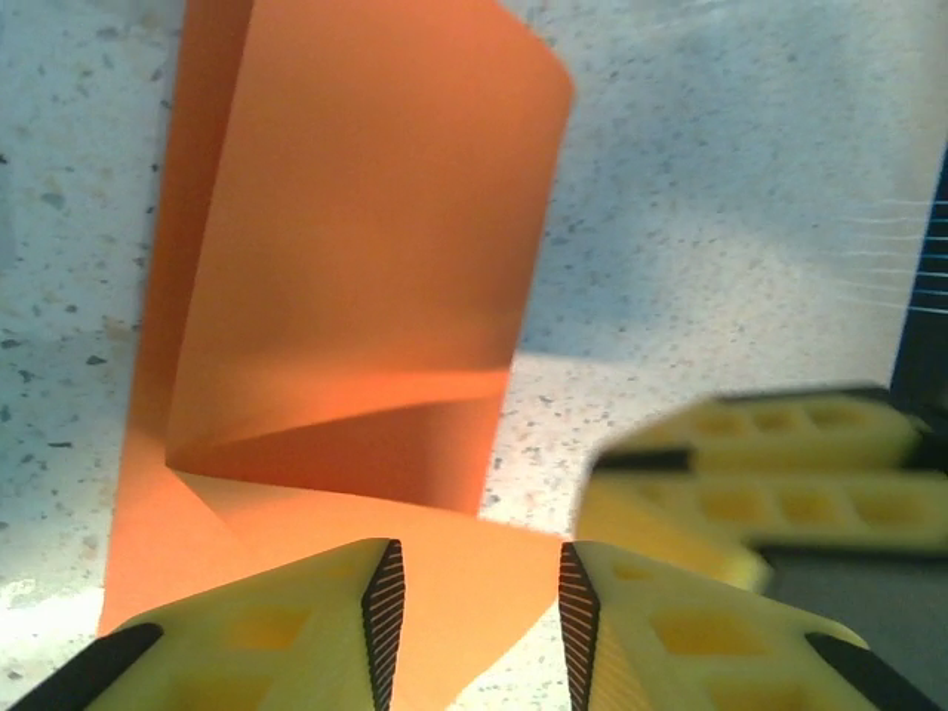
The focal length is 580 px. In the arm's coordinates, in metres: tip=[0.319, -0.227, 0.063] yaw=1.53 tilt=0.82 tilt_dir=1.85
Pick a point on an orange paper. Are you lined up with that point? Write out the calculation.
Orange paper: pixel (360, 162)
Where the gripper would land if it went straight down: (312, 465)
Error right in the picture ≈ 0.015 m
Error up in the picture ≈ 0.067 m
Picture right, in the arm's axes = (cos(yaw), sin(yaw)) = (cos(1.53), sin(1.53)) = (0.041, 0.999)
Picture up, in the arm's axes = (-sin(yaw), cos(yaw)) = (-0.999, 0.041)
Move = error right × picture right + error up × picture up = 0.015 × (0.041, 0.999) + 0.067 × (-0.999, 0.041) = (-0.066, 0.018) m
Target = tip + move = (0.319, -0.227) + (-0.066, 0.018) = (0.253, -0.209) m
Distance to move = √((-0.066)² + 0.018²) = 0.068 m
Lined up (within 0.02 m)? 0.068 ≥ 0.02, so no
